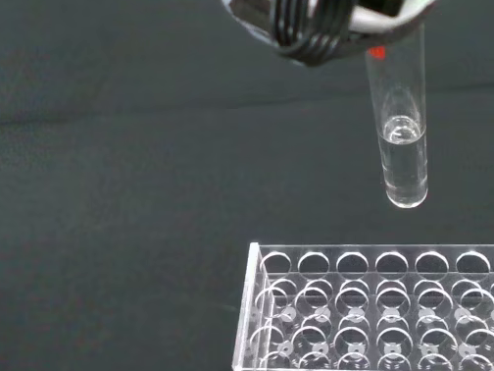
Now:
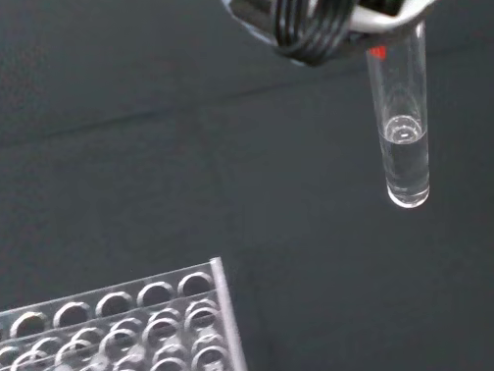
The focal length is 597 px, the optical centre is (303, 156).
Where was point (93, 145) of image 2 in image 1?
[472, 105]
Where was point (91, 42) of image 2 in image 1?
[462, 5]
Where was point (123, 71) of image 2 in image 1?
out of view
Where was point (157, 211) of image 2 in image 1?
out of view
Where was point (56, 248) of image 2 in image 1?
[445, 197]
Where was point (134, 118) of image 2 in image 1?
out of view
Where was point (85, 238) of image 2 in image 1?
[473, 193]
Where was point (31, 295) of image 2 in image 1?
[426, 236]
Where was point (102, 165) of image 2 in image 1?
[483, 125]
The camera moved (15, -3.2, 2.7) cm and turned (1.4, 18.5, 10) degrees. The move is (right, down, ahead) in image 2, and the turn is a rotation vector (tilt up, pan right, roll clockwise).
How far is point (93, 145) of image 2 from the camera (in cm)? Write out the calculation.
Same point in image 1: (472, 105)
Lens distortion: small
With the camera's turn undone = (472, 105) rotated by (-1.4, -18.5, -10) degrees = (266, 110)
Shift in x = 266 - 93 = 173 px
Pixels from centre = 266 - 303 = -37 px
Depth = (focal length * move right - pixels from centre * move ahead) / shift = (597 * 15 - (-37) * 2.7) / 173 = (8955 - (-99.9)) / 173 = 9054.9 / 173 = 52.3 cm
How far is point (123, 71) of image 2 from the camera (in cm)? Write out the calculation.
Same point in image 1: out of view, so can't triangulate
Depth by eye ≈ 59.9 cm
